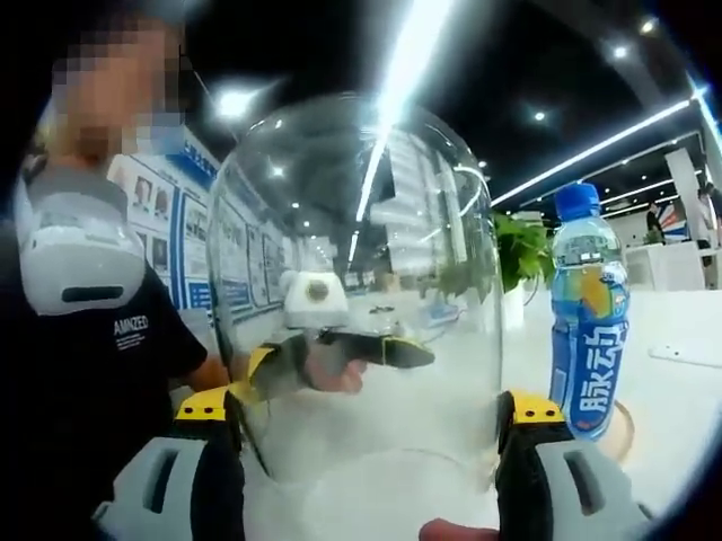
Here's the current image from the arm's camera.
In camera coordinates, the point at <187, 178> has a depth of 1.53 metres.
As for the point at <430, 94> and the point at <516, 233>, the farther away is the point at <430, 94>.
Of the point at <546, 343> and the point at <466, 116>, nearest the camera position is the point at <546, 343>.
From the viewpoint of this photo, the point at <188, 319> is 1.23 metres away.
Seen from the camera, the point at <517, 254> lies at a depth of 0.46 metres.
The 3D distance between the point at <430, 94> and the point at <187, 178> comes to 2.55 metres.
